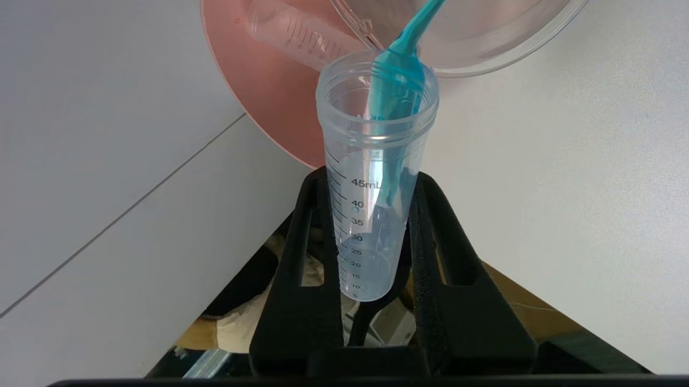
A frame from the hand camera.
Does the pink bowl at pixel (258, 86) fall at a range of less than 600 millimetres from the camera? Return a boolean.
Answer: True
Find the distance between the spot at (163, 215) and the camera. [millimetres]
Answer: It's 404 millimetres away.
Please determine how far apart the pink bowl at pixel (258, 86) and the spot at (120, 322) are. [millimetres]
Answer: About 379 millimetres.
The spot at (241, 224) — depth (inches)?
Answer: Somewhere near 23.8 inches.
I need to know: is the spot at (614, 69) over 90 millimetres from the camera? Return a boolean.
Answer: True
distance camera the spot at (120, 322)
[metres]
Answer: Roughly 0.446 metres from the viewpoint.
